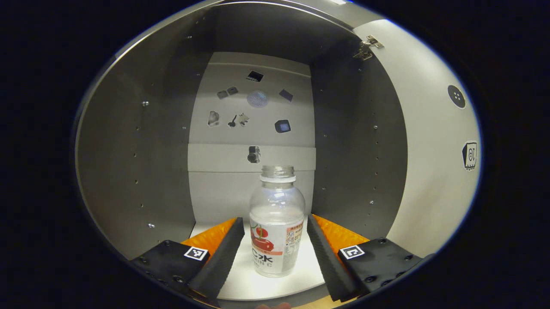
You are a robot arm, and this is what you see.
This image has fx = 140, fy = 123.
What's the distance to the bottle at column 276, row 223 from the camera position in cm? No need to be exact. 12 cm
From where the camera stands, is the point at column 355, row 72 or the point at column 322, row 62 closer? the point at column 355, row 72
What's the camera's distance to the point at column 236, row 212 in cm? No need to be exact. 31 cm
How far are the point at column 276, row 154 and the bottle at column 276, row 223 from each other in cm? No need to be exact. 24 cm
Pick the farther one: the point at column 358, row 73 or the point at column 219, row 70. the point at column 219, row 70
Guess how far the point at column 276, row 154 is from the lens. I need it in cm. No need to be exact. 34 cm
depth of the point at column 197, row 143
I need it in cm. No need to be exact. 30 cm
